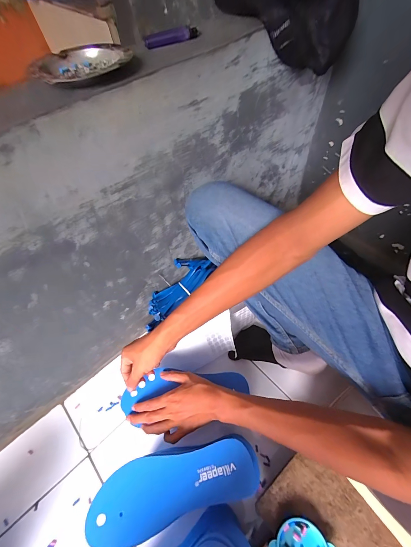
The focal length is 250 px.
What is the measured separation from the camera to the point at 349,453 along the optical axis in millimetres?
279

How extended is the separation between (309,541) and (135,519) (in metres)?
0.260

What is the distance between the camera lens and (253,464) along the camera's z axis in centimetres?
37.1

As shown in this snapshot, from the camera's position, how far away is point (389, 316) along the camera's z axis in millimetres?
347

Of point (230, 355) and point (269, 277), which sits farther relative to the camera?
point (230, 355)

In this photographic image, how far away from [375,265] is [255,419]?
537mm

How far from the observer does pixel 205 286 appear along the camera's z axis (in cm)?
37.0

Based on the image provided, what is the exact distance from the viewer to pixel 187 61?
31.3cm

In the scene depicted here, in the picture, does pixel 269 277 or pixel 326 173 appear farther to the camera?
pixel 326 173

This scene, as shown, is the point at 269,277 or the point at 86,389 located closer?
the point at 269,277

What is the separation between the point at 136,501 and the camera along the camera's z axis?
1.164 feet

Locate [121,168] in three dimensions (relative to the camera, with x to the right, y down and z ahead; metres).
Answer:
(-0.117, -0.146, 0.343)

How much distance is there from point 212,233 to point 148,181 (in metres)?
0.129

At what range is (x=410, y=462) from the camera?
0.794 feet

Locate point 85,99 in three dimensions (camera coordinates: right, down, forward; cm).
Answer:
(-13.2, -19.2, 27.0)

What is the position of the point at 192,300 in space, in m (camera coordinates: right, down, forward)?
(-0.019, 0.043, 0.380)

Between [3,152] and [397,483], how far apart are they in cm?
51.9

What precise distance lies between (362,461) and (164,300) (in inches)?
16.48

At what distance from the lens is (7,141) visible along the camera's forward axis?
0.811 ft

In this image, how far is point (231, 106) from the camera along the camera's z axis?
40.4 cm

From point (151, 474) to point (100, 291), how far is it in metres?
0.306

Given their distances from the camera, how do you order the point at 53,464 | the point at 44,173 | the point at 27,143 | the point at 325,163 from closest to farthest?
the point at 27,143 < the point at 44,173 < the point at 53,464 < the point at 325,163

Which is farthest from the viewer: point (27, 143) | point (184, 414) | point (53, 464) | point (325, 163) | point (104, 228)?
point (325, 163)
